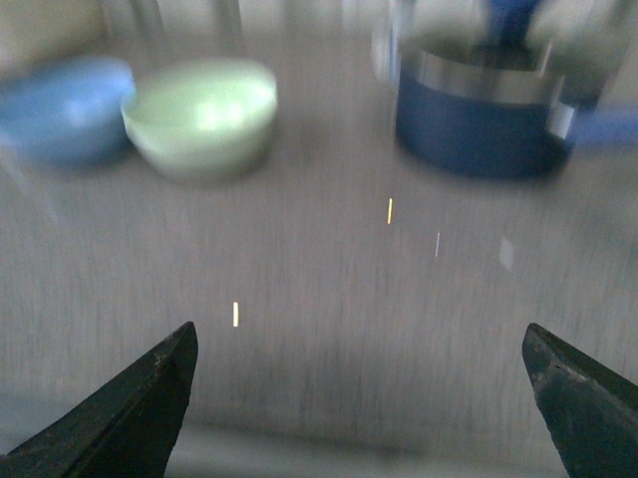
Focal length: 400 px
Input: Sideways adjustment for the glossy pale mint-green round bowl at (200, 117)?
Output: Left 5.1 inches.
Input: How deep is the glossy pale mint-green round bowl relative to the fingertips, in the gripper's pointing direction?
Output: 13.2 inches.
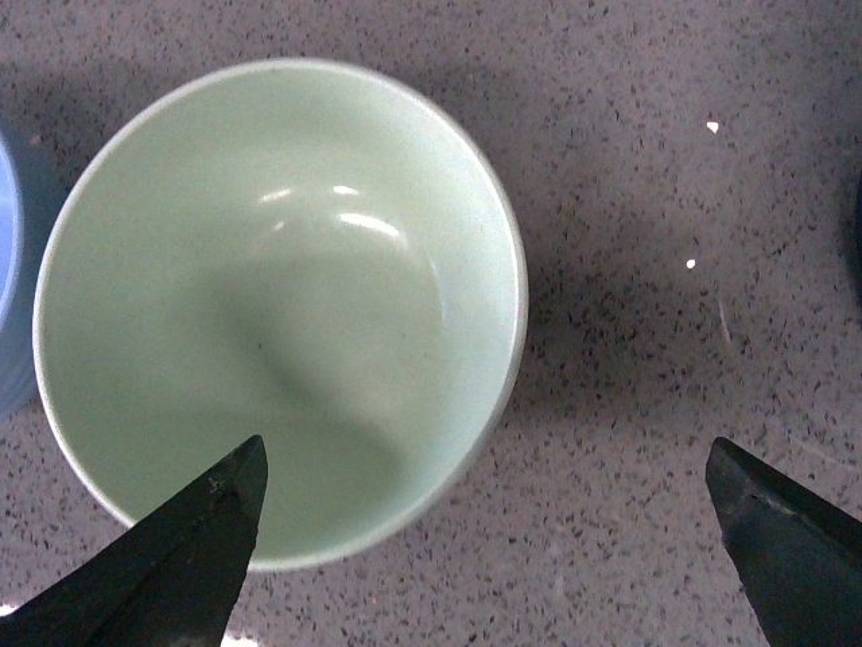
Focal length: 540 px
Input: Sideways adjustment for the blue bowl at (31, 189)?
Output: Left 4.8 inches.
Input: How deep is the blue bowl at (31, 189) relative to the fingertips, in the gripper's pointing direction?
Output: 3.0 inches.
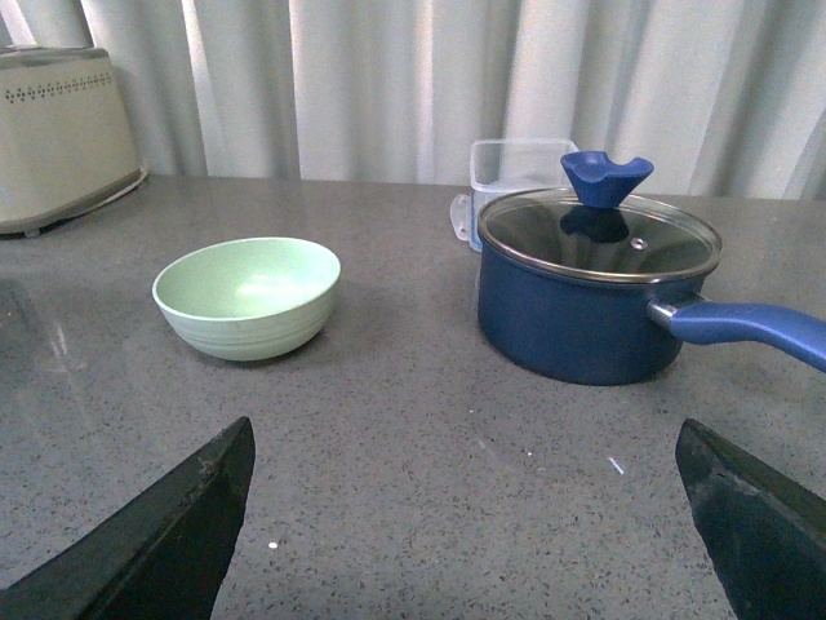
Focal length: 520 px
Input: Sideways adjustment for the glossy pale mint-green round bowl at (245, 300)?
Output: Left 6.0 inches.
Input: How deep is the glossy pale mint-green round bowl relative to the fingertips, in the gripper's pointing direction?
Output: 12.1 inches.
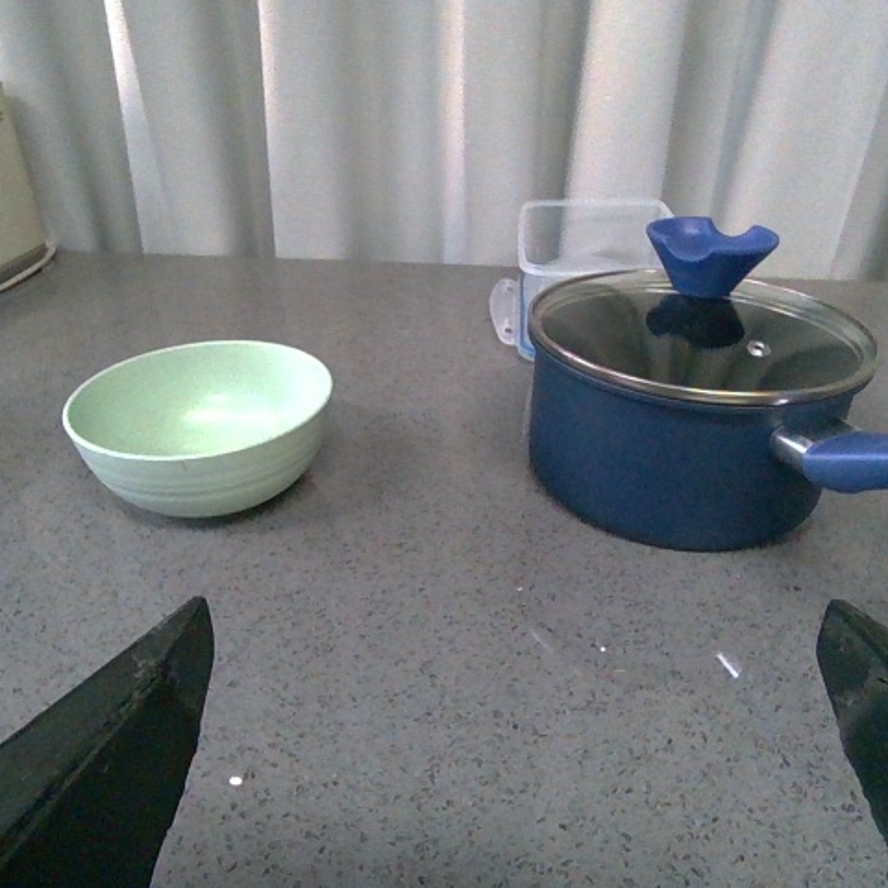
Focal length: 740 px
Input: Sideways adjustment for the long handle at (850, 461)?
Output: Right 5.9 inches.
Input: How deep is the glossy pale mint-green round bowl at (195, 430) relative to the fingertips, in the gripper's pointing direction?
Output: 12.1 inches.
